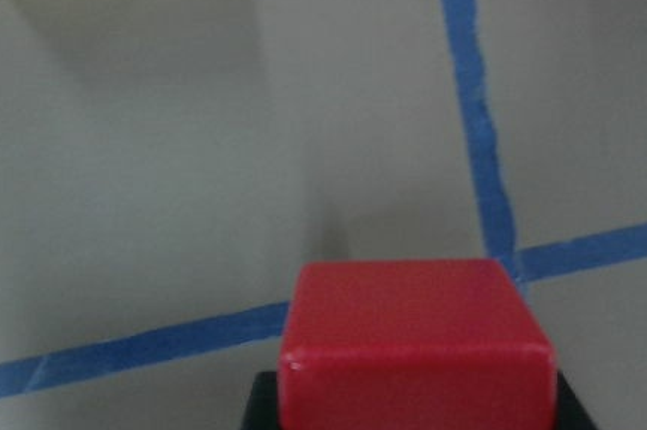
Is 7.8 cm more than the distance from the fingertips to the red block at (x=419, y=376)? Format: JSON -> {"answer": true}
